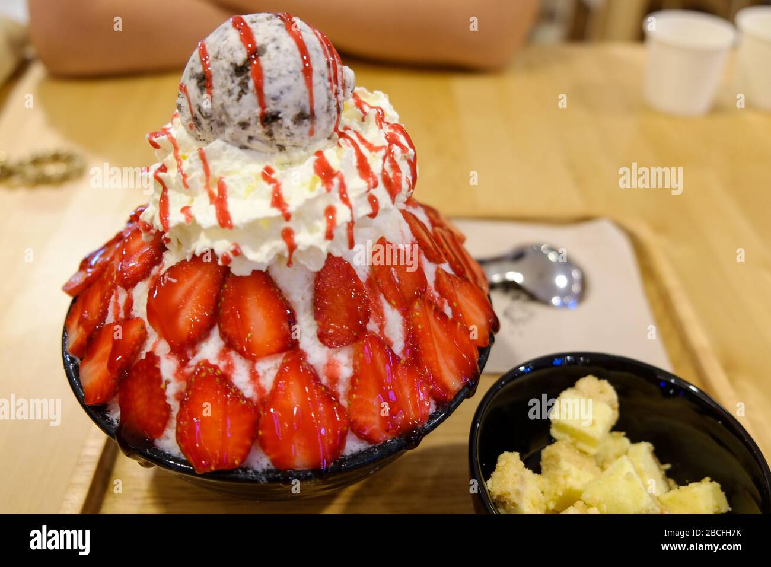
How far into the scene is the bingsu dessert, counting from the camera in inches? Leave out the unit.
15.6
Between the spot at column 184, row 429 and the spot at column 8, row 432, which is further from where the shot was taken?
spot at column 8, row 432
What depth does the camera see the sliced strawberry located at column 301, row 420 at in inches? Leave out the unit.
14.8
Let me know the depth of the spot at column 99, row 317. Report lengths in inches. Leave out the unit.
16.4
